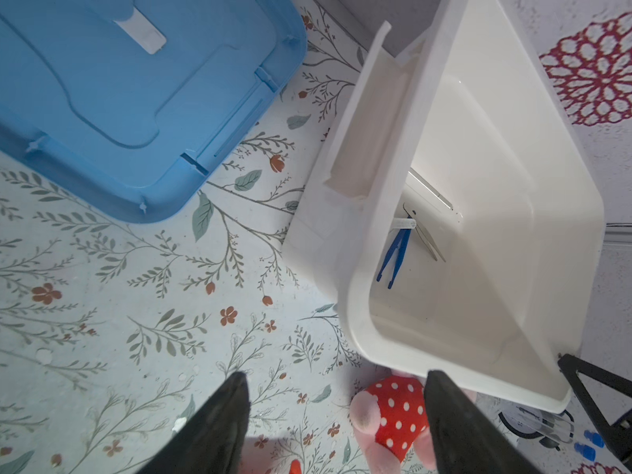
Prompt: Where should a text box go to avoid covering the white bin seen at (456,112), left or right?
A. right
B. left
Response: B. left

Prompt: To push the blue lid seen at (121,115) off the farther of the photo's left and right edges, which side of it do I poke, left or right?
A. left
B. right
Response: A. left

